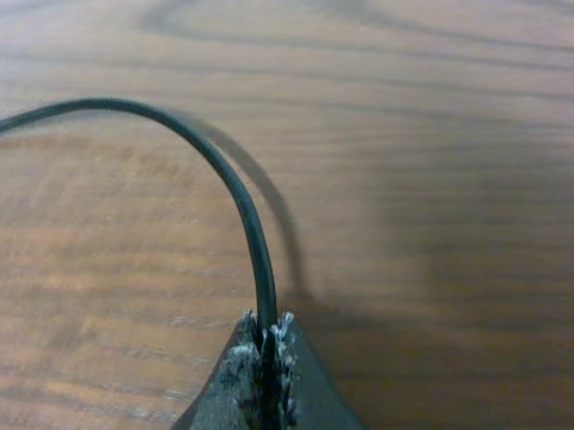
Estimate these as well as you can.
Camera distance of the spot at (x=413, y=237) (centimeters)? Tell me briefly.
About 12.0 cm from the camera.

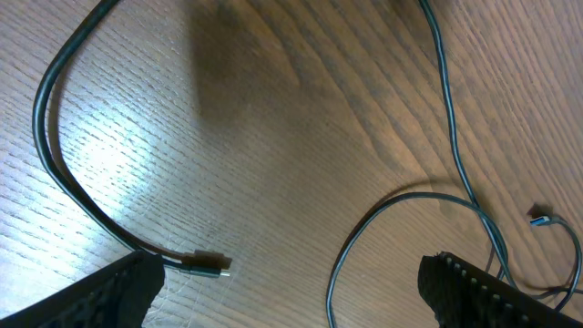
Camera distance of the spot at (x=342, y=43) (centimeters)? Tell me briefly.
About 17.6 cm from the camera.

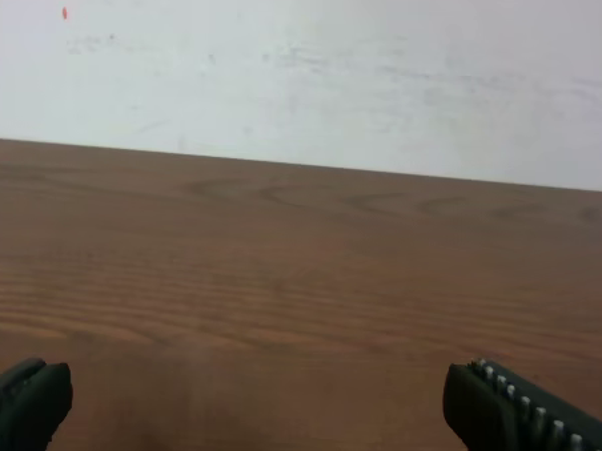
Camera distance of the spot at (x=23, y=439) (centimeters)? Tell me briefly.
About 7.3 cm from the camera.

